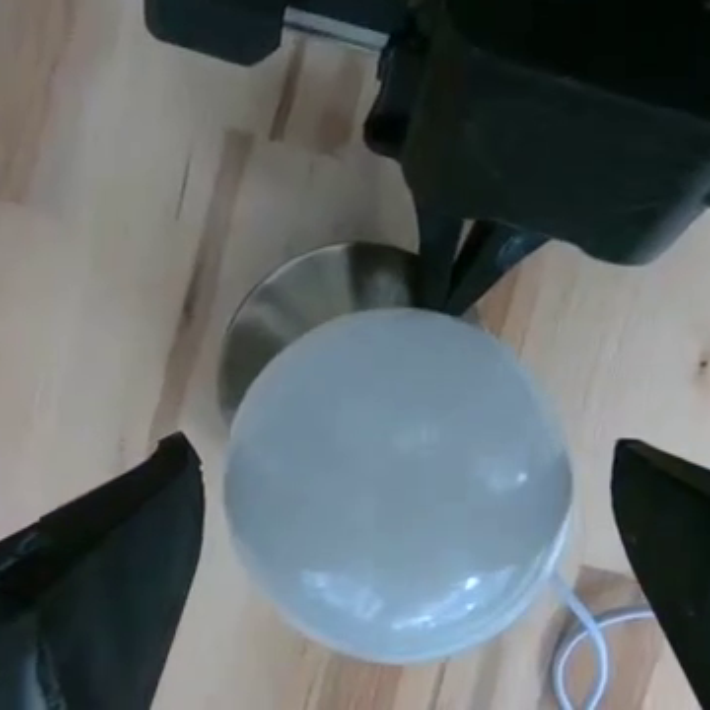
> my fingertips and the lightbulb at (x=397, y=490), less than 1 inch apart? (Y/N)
Y
